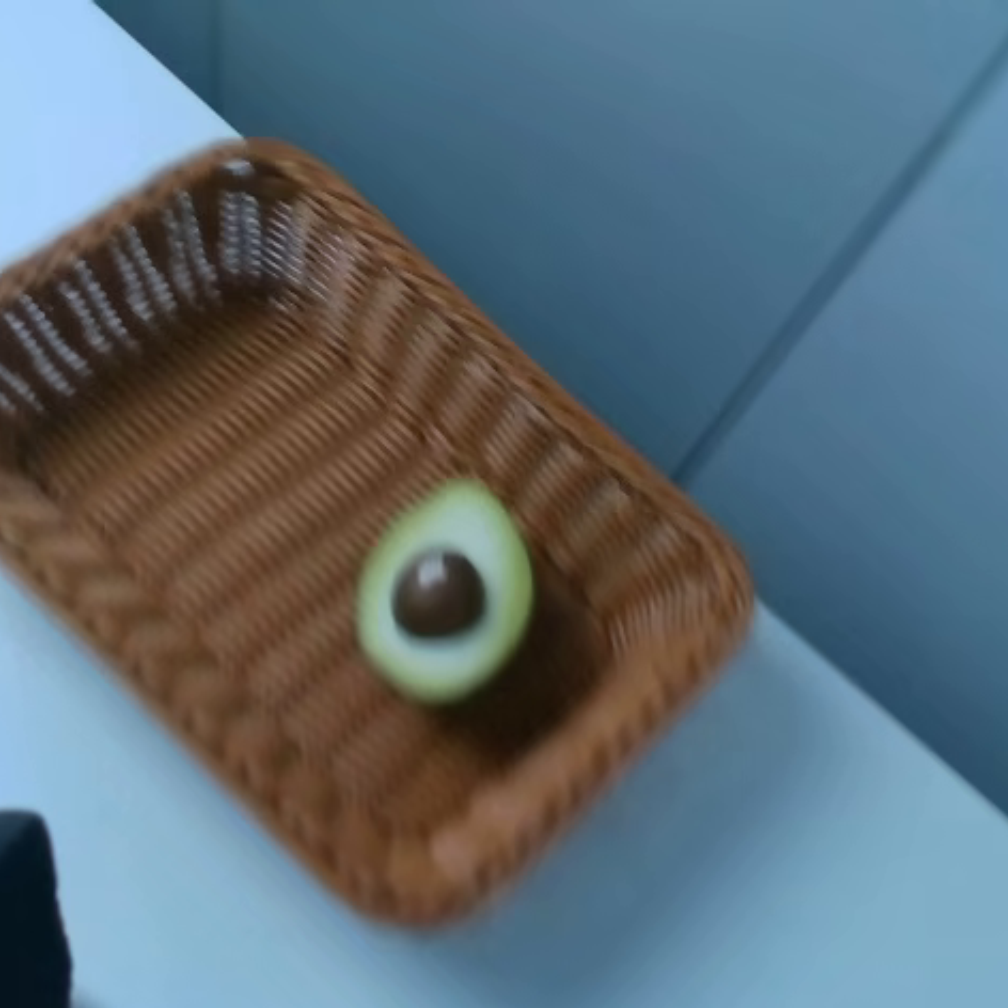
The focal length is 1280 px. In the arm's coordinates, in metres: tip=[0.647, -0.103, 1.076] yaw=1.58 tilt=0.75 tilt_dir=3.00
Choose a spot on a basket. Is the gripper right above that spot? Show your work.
Basket: pixel (69, 556)
Spot straight below the gripper: (383, 952)
Offset right in the picture: about -0.115 m
Offset up in the picture: about 0.130 m
Picture right, in the arm's axes = (cos(yaw), sin(yaw)) = (cos(1.58), sin(1.58)) = (-0.009, 1.000)
Picture up, in the arm's axes = (-sin(yaw), cos(yaw)) = (-1.000, -0.009)
Move = offset right * picture right + offset up * picture up = -0.115 * (-0.009, 1.000) + 0.130 * (-1.000, -0.009) = (-0.129, -0.116) m
New position = tip + move = (0.647, -0.103) + (-0.129, -0.116) = (0.518, -0.219) m
Distance to move = sqrt((-0.129)^2 + (-0.116)^2) = 0.173 m
Lined up (within 0.02 m)? 0.173 >= 0.02, so no
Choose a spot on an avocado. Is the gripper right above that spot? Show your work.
Avocado: pixel (445, 592)
Spot straight below the gripper: (383, 952)
Offset right in the picture: about 0.016 m
Offset up in the picture: about 0.119 m
Picture right, in the arm's axes = (cos(yaw), sin(yaw)) = (cos(1.58), sin(1.58)) = (-0.009, 1.000)
Picture up, in the arm's axes = (-sin(yaw), cos(yaw)) = (-1.000, -0.009)
Move = offset right * picture right + offset up * picture up = 0.016 * (-0.009, 1.000) + 0.119 * (-1.000, -0.009) = (-0.119, 0.015) m
New position = tip + move = (0.647, -0.103) + (-0.119, 0.015) = (0.528, -0.088) m
Distance to move = sqrt((-0.119)^2 + 0.015^2) = 0.120 m
Lined up (within 0.02 m)? 0.120 >= 0.02, so no
